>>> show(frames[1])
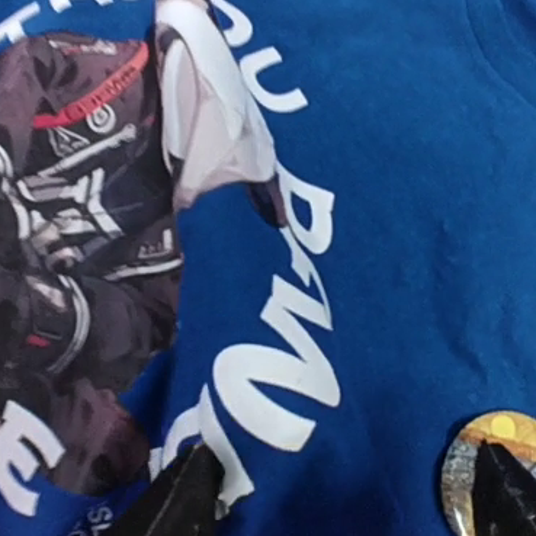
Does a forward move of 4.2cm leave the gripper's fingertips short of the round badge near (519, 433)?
No.
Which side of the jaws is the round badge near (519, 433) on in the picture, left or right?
Right.
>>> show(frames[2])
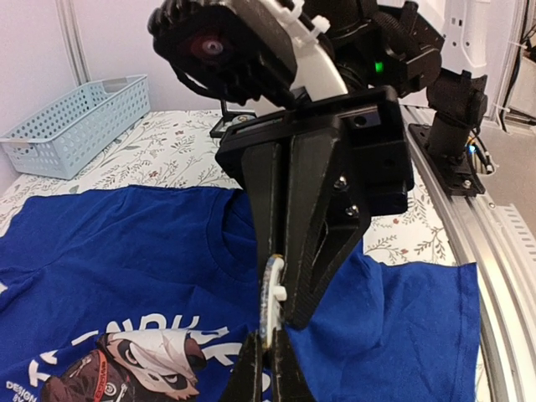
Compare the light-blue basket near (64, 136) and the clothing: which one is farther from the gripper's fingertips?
The light-blue basket.
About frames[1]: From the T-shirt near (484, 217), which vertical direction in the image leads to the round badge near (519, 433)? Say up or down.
Down.
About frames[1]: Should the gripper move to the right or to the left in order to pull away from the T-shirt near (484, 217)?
Left.
